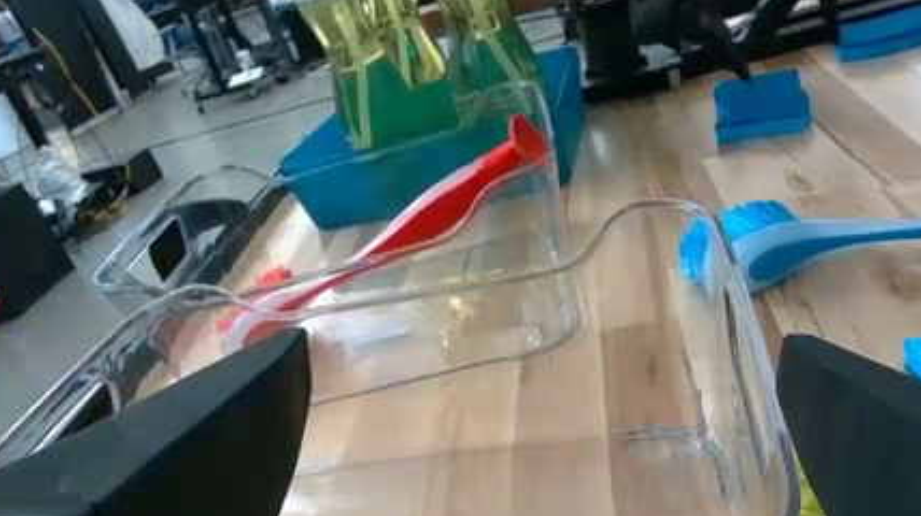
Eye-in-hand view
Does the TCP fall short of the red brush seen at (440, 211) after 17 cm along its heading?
Yes
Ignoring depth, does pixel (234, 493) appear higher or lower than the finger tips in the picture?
Lower
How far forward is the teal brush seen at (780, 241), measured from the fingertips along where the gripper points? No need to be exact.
About 25 cm
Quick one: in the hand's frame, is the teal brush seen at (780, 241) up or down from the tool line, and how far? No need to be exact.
7 cm down
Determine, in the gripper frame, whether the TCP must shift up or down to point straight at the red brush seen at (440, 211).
Down
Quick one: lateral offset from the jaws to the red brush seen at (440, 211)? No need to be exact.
4 cm left
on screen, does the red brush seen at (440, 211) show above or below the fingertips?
Above
